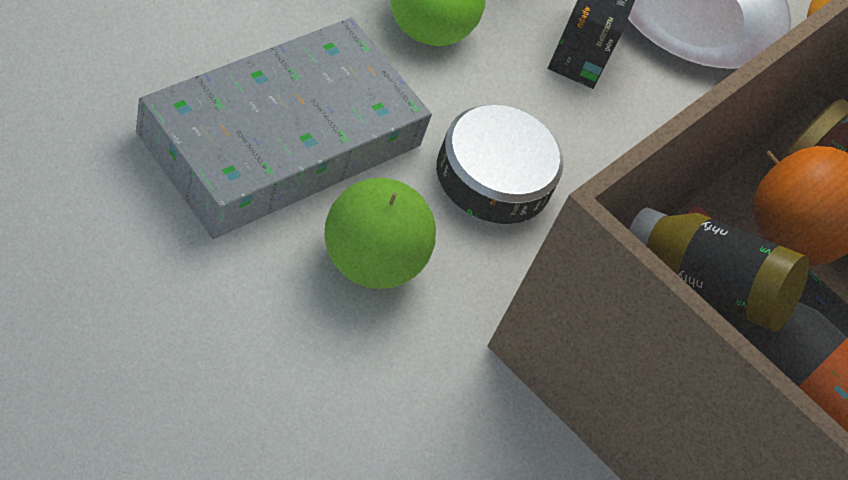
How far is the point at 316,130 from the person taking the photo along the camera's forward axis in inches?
35.66

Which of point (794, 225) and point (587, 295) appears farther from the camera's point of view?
point (794, 225)

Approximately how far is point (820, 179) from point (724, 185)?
16.5cm

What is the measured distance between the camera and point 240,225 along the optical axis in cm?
89.1

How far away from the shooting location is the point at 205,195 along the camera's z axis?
0.86 metres

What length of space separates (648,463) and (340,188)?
279 millimetres

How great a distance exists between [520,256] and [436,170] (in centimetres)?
8.5

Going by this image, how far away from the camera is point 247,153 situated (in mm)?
882

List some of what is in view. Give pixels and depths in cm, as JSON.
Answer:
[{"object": "box", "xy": [590, 39], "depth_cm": 100.2}, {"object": "bottle", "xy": [727, 265], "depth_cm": 76.0}]

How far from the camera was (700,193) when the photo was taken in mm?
1001

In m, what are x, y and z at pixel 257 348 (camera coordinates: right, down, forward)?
(-0.104, 0.067, 0.846)

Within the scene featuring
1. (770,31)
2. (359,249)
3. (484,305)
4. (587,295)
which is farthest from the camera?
(770,31)

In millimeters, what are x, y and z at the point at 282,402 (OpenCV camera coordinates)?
(-86, 99, 829)

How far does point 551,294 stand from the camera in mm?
808

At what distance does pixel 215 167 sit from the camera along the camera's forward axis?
0.87 m

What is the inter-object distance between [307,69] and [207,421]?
0.26 meters

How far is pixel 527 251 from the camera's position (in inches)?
36.91
